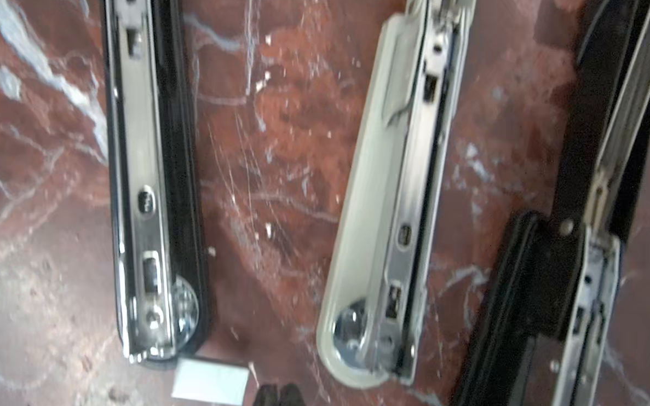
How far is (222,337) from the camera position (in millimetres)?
155

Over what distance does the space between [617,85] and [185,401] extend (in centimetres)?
22.2

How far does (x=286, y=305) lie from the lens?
0.163 metres

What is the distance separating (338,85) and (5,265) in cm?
15.9

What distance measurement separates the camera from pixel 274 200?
16.3 cm

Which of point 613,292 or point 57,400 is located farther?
point 613,292

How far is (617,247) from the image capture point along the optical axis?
0.167m

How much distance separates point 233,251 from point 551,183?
15.6 cm

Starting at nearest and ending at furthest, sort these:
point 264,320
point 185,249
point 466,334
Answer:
point 185,249, point 264,320, point 466,334

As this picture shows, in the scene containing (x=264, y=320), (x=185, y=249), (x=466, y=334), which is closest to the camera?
(x=185, y=249)

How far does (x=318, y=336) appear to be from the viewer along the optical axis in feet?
0.531

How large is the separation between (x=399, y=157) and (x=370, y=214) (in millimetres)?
26

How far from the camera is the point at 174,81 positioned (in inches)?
5.34

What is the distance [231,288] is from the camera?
0.157 metres

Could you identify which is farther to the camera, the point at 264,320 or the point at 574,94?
the point at 574,94

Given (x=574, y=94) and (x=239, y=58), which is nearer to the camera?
(x=239, y=58)

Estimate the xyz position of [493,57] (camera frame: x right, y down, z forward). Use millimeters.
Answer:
(80, -67, 192)

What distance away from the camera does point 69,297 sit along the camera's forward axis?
14.0 centimetres

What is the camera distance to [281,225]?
0.536ft

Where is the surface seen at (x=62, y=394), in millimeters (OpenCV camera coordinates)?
(-106, 73, 139)

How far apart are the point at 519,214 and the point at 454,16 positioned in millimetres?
89

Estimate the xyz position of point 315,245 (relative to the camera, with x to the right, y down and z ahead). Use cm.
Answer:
(-0.6, 1.8, 16.7)

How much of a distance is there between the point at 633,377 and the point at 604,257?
77mm
